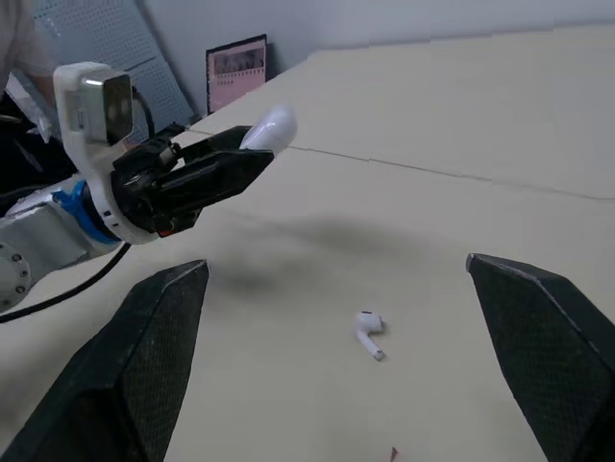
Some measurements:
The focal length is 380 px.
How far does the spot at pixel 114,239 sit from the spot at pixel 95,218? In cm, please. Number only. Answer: 2.1
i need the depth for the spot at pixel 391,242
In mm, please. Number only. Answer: 298
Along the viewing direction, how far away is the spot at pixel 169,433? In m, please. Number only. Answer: 0.073
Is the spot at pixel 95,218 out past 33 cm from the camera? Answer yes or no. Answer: no
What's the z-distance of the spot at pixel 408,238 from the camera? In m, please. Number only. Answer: 0.296
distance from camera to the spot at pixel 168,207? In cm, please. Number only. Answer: 25.1
